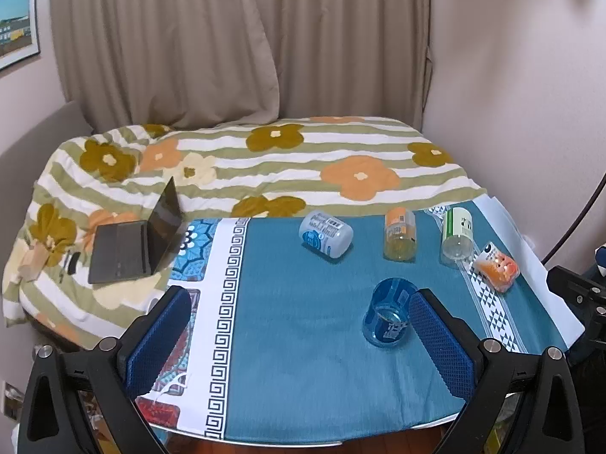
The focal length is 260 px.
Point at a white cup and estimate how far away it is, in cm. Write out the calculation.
Position in the image: (326, 234)
Edge pixels: (302, 222), (349, 248)
Size in pixels = √((349 − 302)² + (248 − 222)²) = 54 px
True size ≈ 9.0 cm
Distance = focal length × true size / size in pixels = 260 × 9.0 / 54 = 43.3 cm
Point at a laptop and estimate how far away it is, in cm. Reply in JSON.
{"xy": [138, 243], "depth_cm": 72.8}
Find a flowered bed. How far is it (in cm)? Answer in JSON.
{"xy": [261, 158], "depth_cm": 104.7}
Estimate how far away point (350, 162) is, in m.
1.005
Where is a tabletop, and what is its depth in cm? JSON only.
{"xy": [304, 379], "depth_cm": 29.0}
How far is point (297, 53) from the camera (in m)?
1.215
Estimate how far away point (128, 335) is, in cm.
6.7
